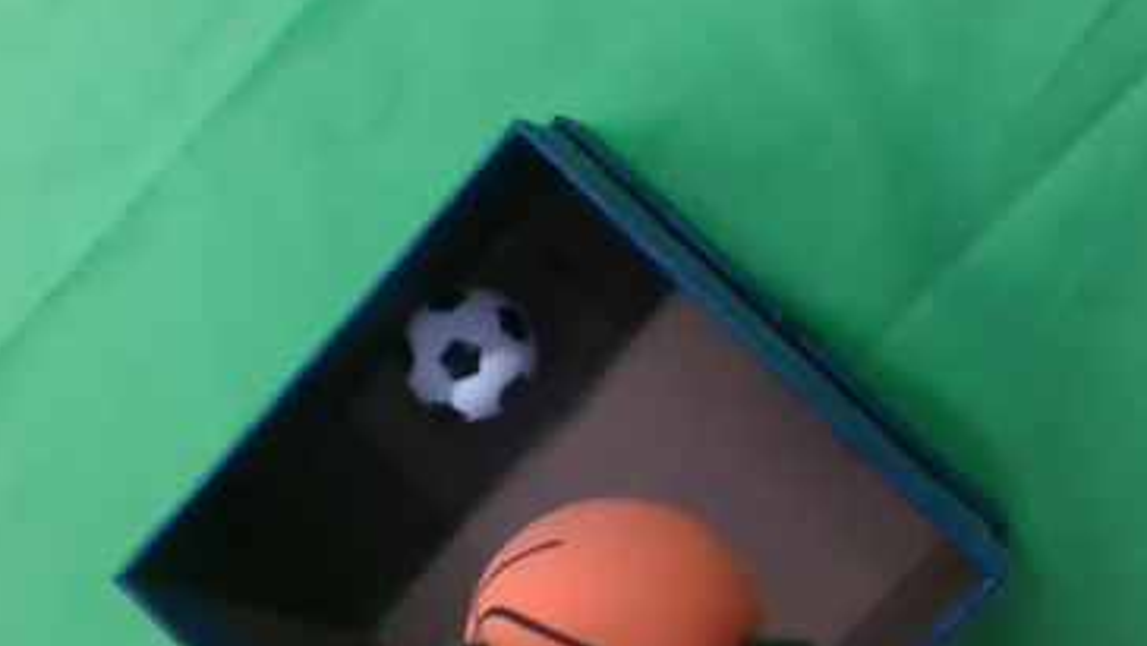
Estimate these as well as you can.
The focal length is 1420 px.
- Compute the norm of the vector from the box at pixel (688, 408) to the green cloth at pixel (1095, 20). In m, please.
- Approximately 0.147 meters.
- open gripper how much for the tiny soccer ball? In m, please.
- It's about 0.032 meters across.
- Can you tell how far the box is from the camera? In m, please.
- I'd say 0.384 meters.
